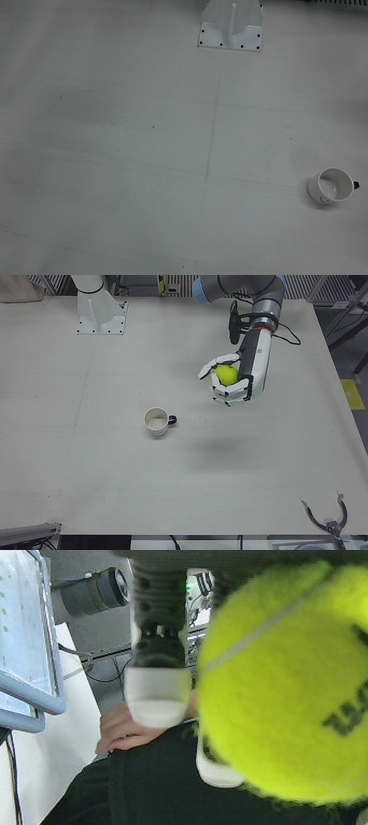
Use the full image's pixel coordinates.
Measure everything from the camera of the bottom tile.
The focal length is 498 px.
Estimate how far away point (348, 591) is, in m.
0.102
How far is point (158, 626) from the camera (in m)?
0.149
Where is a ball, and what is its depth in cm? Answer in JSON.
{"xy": [298, 679], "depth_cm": 10.5}
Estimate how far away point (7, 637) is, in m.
0.729
